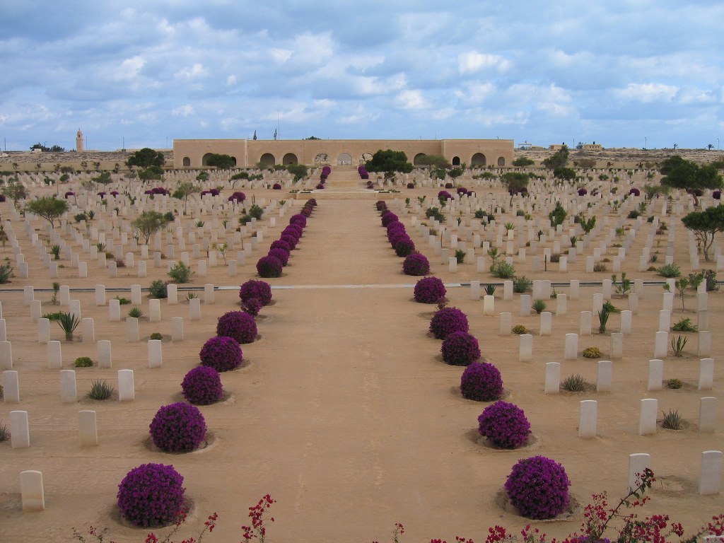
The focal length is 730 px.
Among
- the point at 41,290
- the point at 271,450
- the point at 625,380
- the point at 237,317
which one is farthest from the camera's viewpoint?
the point at 41,290

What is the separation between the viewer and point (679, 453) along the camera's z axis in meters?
7.71

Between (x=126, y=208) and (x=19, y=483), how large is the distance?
92.6ft

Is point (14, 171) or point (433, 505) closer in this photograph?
point (433, 505)

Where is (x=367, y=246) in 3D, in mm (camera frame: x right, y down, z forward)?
(183, -868, 25094)

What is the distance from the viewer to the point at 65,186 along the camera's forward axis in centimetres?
4972

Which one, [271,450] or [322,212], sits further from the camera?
[322,212]

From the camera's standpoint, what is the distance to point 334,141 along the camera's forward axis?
262 ft

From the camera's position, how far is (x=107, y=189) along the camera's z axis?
152 feet

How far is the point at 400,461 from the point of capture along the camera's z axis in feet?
24.6

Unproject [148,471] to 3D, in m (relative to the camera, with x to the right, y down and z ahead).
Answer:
(-1.81, 1.71, 6.18)

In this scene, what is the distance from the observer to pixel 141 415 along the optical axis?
8.91 meters

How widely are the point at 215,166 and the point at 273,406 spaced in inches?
2664

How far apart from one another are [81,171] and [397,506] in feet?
230

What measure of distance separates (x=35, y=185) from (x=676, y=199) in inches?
1618

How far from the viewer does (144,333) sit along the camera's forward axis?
1314 centimetres

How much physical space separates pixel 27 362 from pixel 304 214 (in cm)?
2246

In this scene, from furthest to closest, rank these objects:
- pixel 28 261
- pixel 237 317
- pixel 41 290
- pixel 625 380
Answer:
pixel 28 261 > pixel 41 290 > pixel 237 317 > pixel 625 380

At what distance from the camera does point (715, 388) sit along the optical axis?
1006 cm

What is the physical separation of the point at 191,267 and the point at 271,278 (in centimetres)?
331

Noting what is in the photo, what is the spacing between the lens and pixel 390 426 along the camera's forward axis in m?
8.50

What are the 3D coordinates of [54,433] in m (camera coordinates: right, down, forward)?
(-3.52, 1.85, 8.31)

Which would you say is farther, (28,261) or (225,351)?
(28,261)
